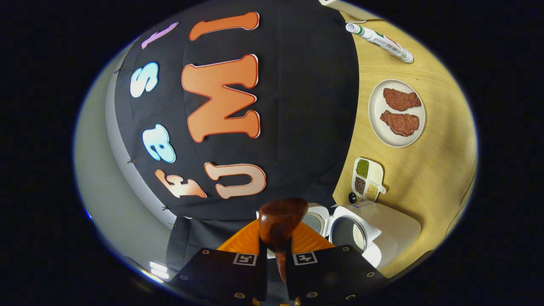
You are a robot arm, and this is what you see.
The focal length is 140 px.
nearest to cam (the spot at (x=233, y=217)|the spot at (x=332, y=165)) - the spot at (x=332, y=165)
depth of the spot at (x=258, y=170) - 27 inches
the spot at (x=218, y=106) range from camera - 18 inches
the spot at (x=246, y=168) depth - 26 inches
